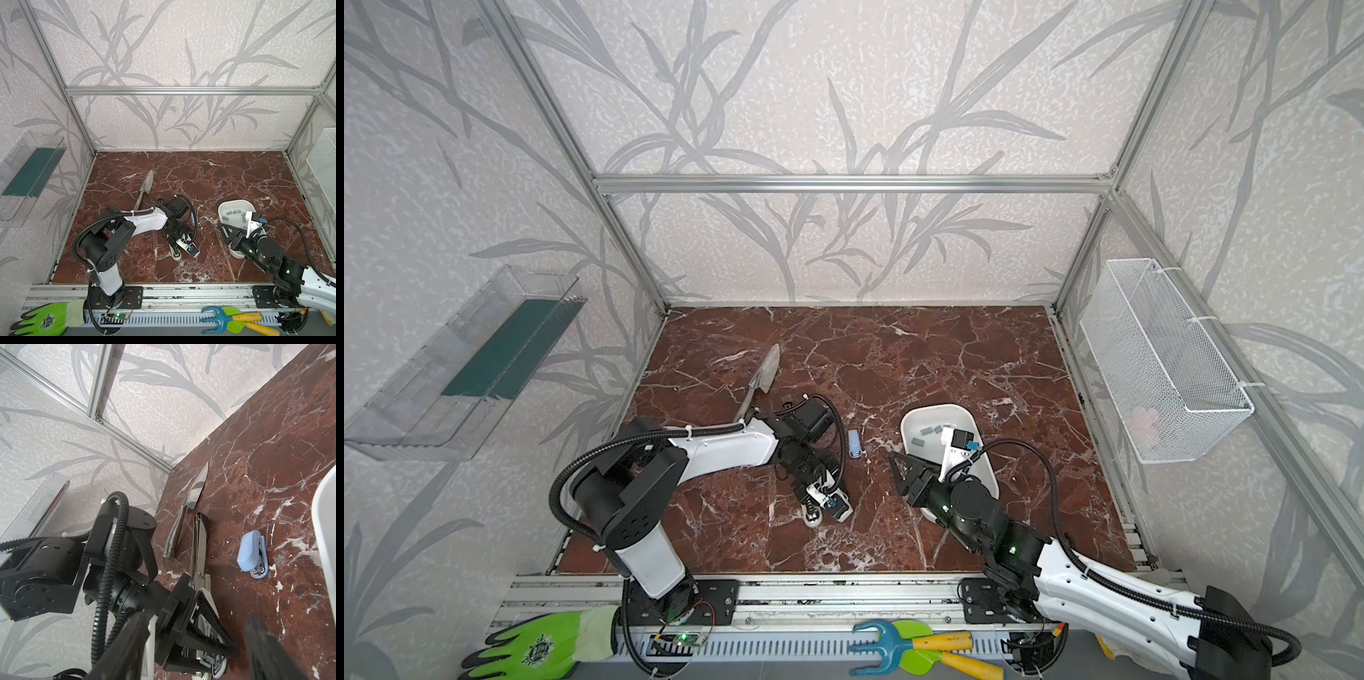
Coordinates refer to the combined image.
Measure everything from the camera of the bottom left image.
Fingertips to the small pale-blue stapler at pixel (250, 553), what's the distance?
a) 54 millimetres
b) 174 millimetres
c) 118 millimetres
d) 80 millimetres
b)
